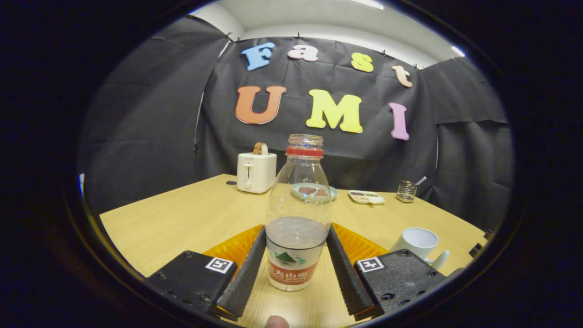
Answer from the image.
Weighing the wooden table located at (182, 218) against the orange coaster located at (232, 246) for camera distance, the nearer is the orange coaster.
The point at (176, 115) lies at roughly 24.5 in from the camera.
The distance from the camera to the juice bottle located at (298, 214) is 4.3 in.
